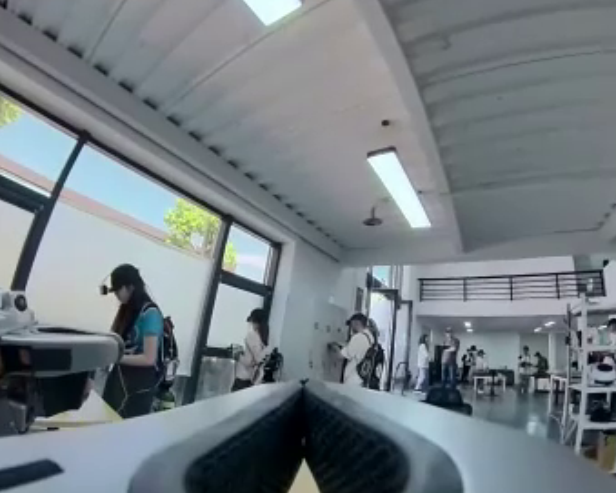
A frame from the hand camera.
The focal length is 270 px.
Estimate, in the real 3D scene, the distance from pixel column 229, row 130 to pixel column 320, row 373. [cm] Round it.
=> 277
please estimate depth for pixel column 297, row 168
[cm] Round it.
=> 258
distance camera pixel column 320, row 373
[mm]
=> 3102
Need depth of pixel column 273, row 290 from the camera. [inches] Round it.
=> 140
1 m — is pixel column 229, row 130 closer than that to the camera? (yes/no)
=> no
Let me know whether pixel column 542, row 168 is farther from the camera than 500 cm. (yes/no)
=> no
